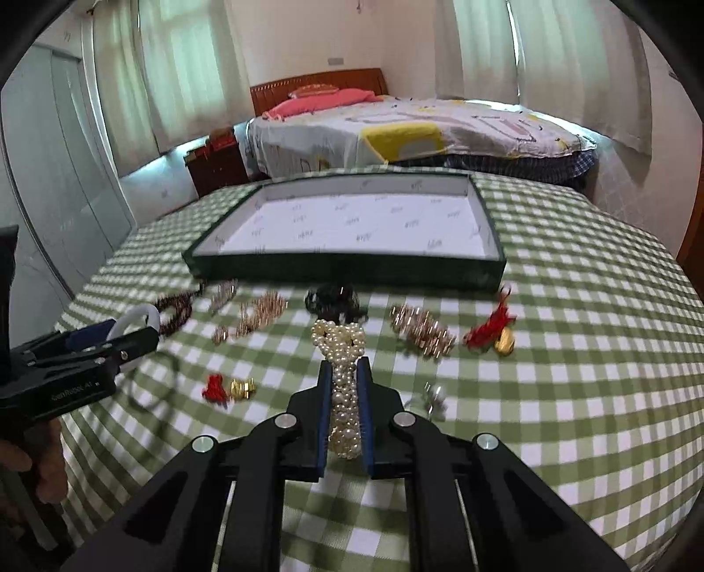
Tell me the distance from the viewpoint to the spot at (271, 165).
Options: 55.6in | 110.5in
55.6in
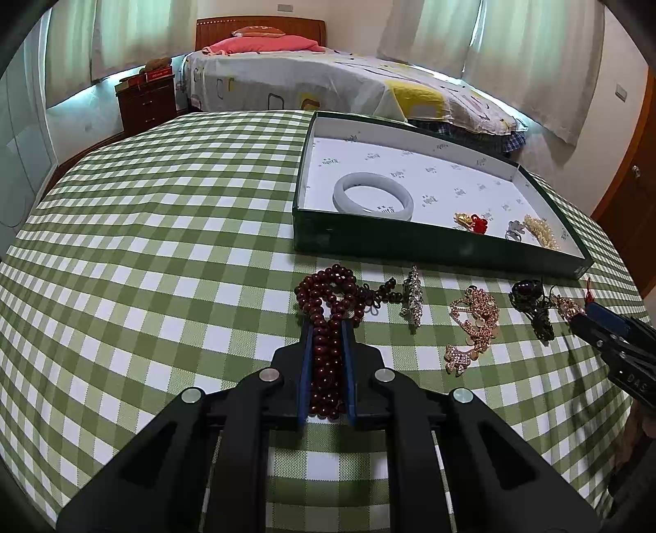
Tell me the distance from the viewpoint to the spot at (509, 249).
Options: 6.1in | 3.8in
6.1in
